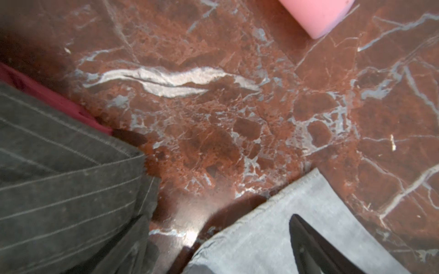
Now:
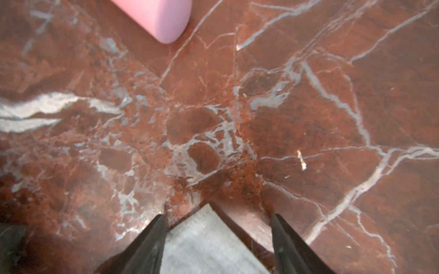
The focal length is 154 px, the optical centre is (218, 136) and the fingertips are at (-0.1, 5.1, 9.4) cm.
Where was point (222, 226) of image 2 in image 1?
[327, 186]
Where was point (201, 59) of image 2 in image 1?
[330, 55]
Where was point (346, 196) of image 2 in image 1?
[422, 174]
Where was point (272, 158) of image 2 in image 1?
[371, 139]
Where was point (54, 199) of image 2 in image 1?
[188, 158]
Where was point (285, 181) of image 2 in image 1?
[378, 158]
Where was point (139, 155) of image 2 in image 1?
[267, 126]
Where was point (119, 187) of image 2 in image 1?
[246, 152]
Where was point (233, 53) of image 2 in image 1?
[354, 53]
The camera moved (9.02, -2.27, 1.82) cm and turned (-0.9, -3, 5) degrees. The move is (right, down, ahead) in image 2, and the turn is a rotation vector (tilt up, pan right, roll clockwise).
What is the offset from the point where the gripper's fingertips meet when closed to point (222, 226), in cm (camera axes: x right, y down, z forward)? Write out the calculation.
In image 1: (327, 186)
Lens distortion: small
Corrected for the turn = (327, 186) rotated by (0.9, 3, -5) degrees = (343, 175)
Parallax in x = 343 - 222 = 121 px
Pixels from centre = 343 - 218 = 125 px
Depth = (focal length * move right - pixels from centre * move ahead) / parallax = (154 * 9.02 - 125 * 1.82) / 121 = (1389.08 - 227.5) / 121 = 1161.58 / 121 = 9.6 cm
Right of the camera: about 0.3 cm
Down from the camera: about 5.2 cm
Offset = (right, down, depth) - fingertips = (0.3, 5.2, 9.6) - (-0.1, 5.1, 9.4) = (0.4, 0.1, 0.2) cm
If I closed now, would that point be between the fingertips? yes
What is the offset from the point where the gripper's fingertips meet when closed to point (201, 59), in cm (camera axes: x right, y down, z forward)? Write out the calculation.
In image 1: (330, 55)
Lens distortion: small
Corrected for the turn = (330, 55) rotated by (0.9, 3, -5) degrees = (336, 38)
Parallax in x = 336 - 201 = 135 px
Pixels from centre = 336 - 218 = 118 px
Depth = (focal length * move right - pixels from centre * move ahead) / parallax = (154 * 9.02 - 118 * 1.82) / 135 = (1389.08 - 214.76) / 135 = 1174.32 / 135 = 8.7 cm
Right of the camera: about -1.0 cm
Down from the camera: about -4.1 cm
Offset = (right, down, depth) - fingertips = (-1.0, -4.1, 8.7) - (-0.1, 5.1, 9.4) = (-0.9, -9.2, -0.7) cm
If I closed now, would that point be between the fingertips? no
